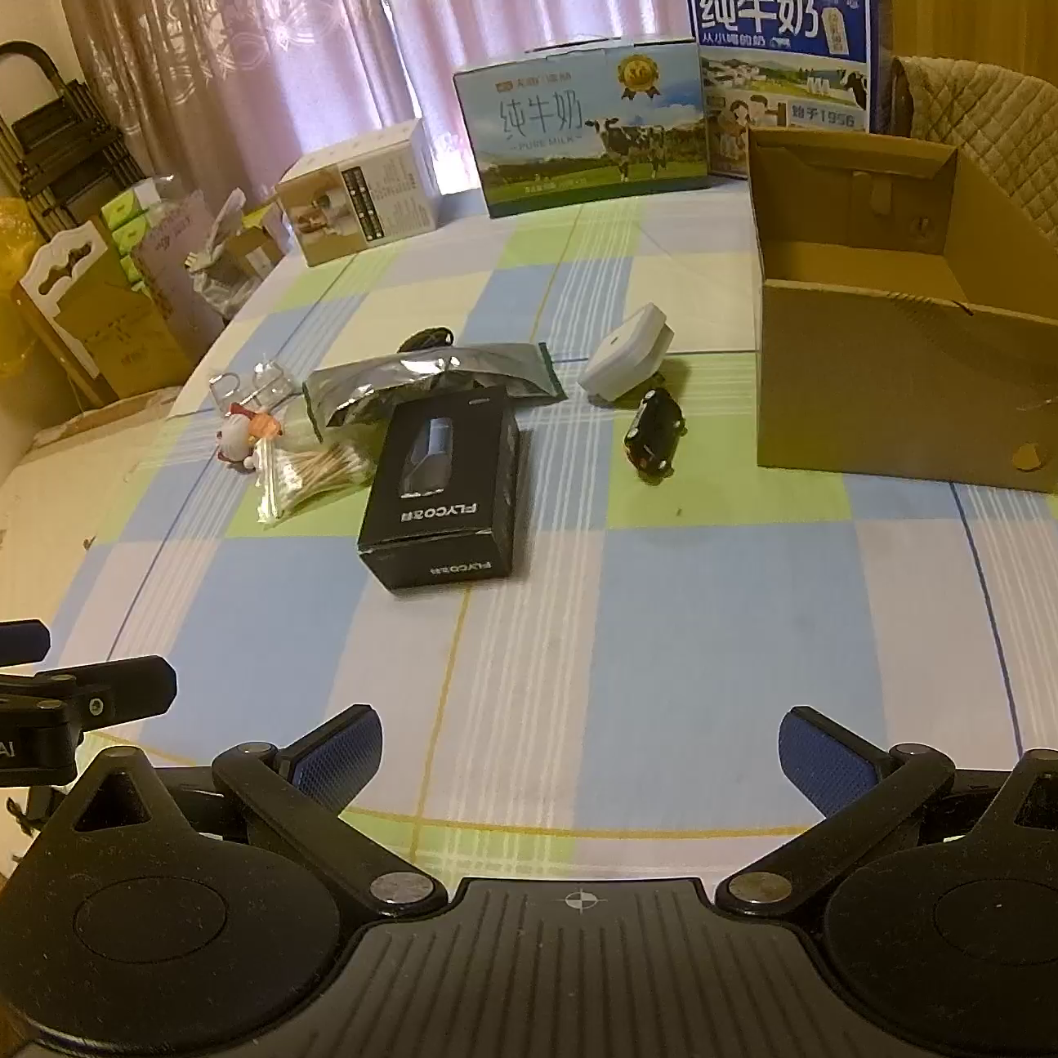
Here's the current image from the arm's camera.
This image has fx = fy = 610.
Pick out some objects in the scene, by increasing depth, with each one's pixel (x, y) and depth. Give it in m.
1. black shaver box: [440, 508]; 0.324 m
2. black toy car: [650, 441]; 0.364 m
3. white plastic device: [627, 357]; 0.377 m
4. small plush toy: [242, 427]; 0.426 m
5. blue milk carton box: [605, 118]; 0.554 m

